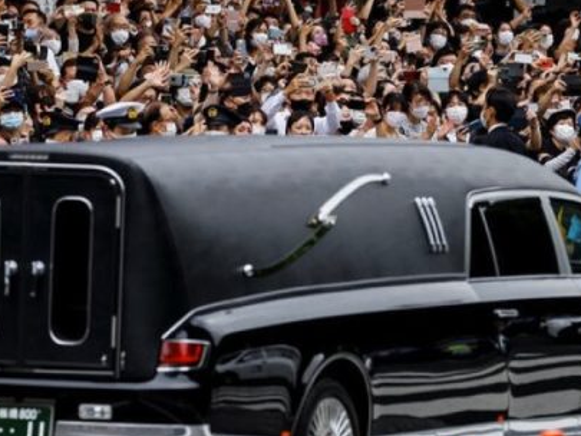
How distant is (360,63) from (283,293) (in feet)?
81.7

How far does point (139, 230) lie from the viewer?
69.9ft

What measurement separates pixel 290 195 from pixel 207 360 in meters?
1.39

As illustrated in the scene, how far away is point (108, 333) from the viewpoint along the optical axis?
70.0 ft

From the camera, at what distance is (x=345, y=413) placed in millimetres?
22232

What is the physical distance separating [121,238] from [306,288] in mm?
1065

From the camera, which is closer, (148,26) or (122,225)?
(122,225)

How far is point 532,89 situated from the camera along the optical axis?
4332cm

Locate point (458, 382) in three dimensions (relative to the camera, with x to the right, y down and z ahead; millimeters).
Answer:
(769, 753, 23308)

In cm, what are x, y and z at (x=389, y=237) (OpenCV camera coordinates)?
(45, 9, 2303)

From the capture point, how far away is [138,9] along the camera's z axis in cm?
4723

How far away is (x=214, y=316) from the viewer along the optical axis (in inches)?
837

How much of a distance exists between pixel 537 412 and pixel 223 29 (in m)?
23.5

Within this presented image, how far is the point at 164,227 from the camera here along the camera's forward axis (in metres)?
21.3

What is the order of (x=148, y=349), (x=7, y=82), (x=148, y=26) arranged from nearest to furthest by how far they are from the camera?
(x=148, y=349), (x=7, y=82), (x=148, y=26)

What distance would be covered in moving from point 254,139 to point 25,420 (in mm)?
2197

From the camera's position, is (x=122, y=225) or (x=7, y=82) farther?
(x=7, y=82)

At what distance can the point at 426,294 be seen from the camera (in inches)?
908

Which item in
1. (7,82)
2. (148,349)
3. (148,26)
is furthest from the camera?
(148,26)

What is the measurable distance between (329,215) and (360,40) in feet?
90.2

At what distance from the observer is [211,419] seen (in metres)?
21.1

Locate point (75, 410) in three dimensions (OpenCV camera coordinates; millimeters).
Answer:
(-898, 805, 21226)

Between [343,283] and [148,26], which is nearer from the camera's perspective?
[343,283]
